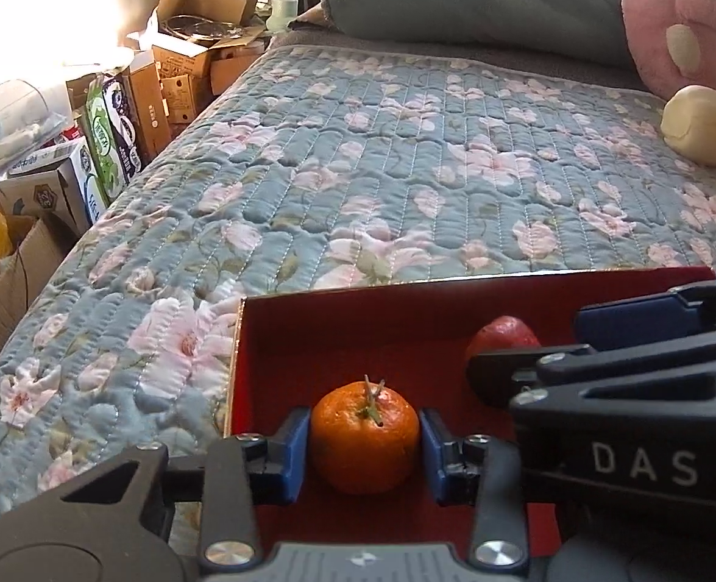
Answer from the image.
Identify whichever of the spot at pixel 582,429 and the spot at pixel 319,478 lies farther from the camera.
Answer:
The spot at pixel 319,478, I'd say.
Tell me the distance from the camera to the spot at pixel 663,194. No need to be exact.
Answer:
Its depth is about 305 millimetres.
In this picture, how far from the camera is the spot at pixel 643,419? No need to be exact.
Answer:
Maybe 60 millimetres.
Which is further off, the spot at pixel 524,62 or the spot at pixel 661,326?
Answer:
The spot at pixel 524,62 is further away.
What's the z-distance of the spot at pixel 117,432 from the camera? No need to be exact.
Answer:
The depth is 162 millimetres.
How far apart are the spot at pixel 663,194 and the spot at pixel 661,326 in real space, point to point? No need to be exact.
Answer:
Close to 244 millimetres.
How distant is the spot at pixel 524,62 from the spot at pixel 643,419? No need to be exact.
Answer:
Close to 604 millimetres.
